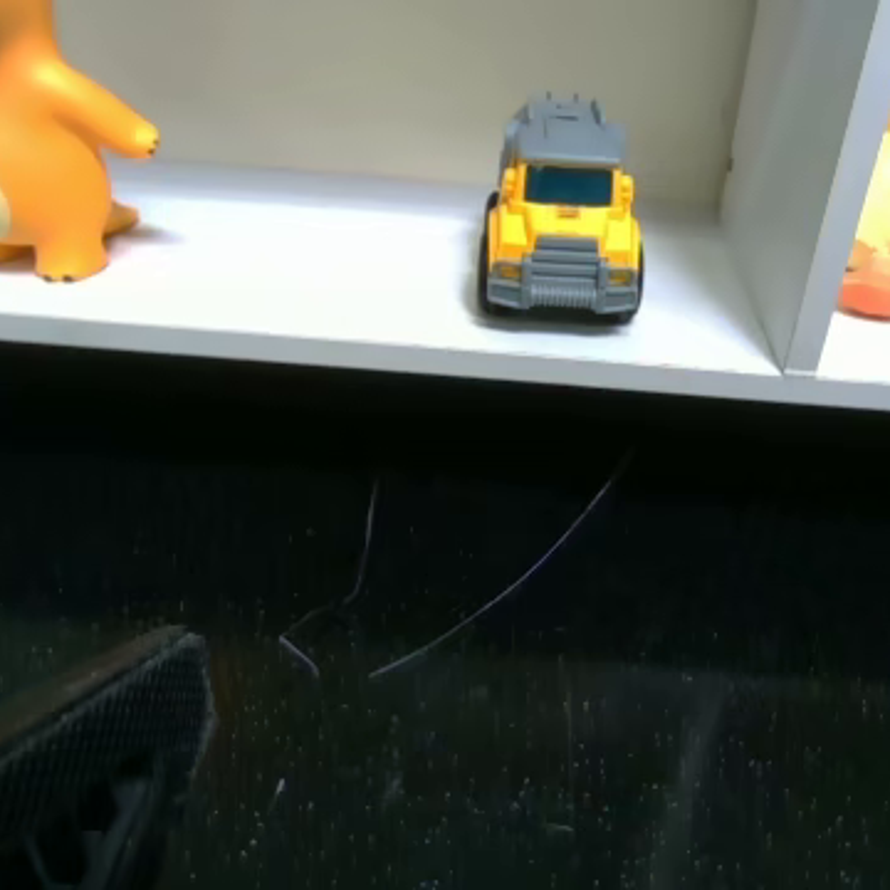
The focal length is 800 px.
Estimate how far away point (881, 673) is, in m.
0.298
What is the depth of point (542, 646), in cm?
29.9
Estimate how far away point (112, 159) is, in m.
0.444
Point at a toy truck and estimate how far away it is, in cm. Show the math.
Position in the image: (562, 233)
Edges: (558, 306), (571, 99)
Size in the image = sqrt((571 - 558)^2 + (306 - 99)^2) = 207 px
Actual size: about 8.0 cm
Distance from the camera = focal length * actual size / size in the image = 800 * 8.0 / 207 = 30.9 cm
